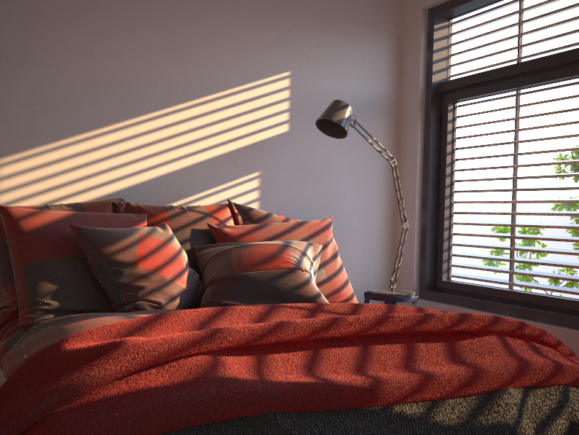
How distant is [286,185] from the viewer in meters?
4.12

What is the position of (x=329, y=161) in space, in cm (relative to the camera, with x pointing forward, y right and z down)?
(427, 26, -37)

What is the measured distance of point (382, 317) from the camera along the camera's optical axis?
204cm

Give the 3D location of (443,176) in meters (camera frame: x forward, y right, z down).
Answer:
(4.34, 1.02, -0.27)

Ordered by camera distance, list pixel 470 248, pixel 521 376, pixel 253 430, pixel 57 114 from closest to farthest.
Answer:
pixel 253 430, pixel 521 376, pixel 57 114, pixel 470 248

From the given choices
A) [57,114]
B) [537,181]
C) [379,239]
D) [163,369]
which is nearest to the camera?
[163,369]

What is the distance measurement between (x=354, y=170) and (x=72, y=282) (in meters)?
2.19

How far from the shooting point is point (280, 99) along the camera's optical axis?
13.4 ft

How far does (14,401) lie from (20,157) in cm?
189

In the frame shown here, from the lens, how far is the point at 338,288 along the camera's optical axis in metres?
3.33

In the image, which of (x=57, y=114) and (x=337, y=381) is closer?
(x=337, y=381)

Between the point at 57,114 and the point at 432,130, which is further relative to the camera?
the point at 432,130

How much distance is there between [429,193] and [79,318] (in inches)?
102

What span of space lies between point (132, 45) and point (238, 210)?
3.64 ft

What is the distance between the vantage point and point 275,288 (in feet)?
9.41

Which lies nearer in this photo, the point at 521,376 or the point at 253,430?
the point at 253,430

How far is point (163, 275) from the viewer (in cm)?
284

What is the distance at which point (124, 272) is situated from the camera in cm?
277

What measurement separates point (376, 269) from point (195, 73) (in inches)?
70.5

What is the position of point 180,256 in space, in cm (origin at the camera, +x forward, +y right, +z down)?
(307, -52, 19)

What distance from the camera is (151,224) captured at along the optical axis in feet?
11.0

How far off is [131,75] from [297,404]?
2.55 meters

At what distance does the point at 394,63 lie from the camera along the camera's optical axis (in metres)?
4.50
